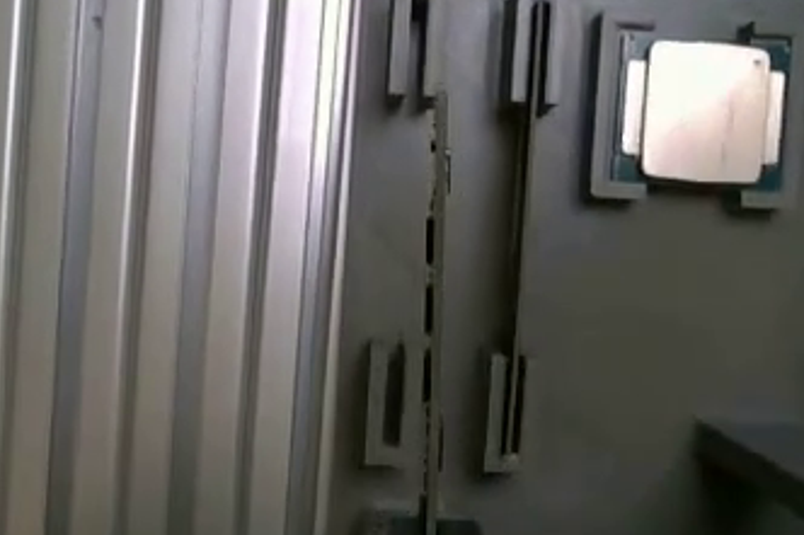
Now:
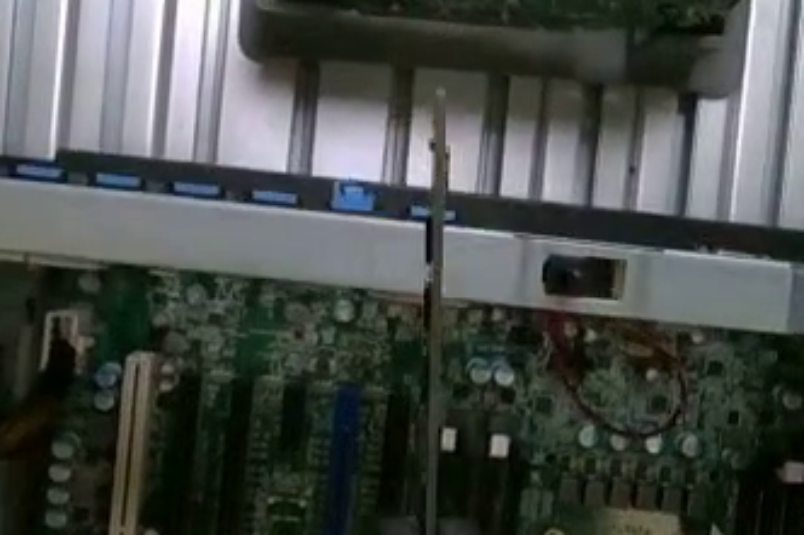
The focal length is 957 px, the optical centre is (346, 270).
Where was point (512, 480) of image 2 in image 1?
out of view
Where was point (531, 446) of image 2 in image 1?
out of view
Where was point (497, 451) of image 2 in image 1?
out of view
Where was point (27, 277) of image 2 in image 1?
out of view
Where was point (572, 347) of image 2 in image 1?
out of view
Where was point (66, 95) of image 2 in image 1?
out of view
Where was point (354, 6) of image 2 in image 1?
out of view
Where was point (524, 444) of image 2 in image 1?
out of view
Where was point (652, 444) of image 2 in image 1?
out of view
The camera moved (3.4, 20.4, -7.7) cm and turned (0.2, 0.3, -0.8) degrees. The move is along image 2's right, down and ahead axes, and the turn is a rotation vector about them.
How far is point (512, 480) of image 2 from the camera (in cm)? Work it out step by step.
In image 1: out of view, so can't triangulate
Estimated depth ≈ 37.9 cm
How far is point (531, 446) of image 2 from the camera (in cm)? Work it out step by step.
In image 1: out of view, so can't triangulate
Estimated depth ≈ 37.9 cm
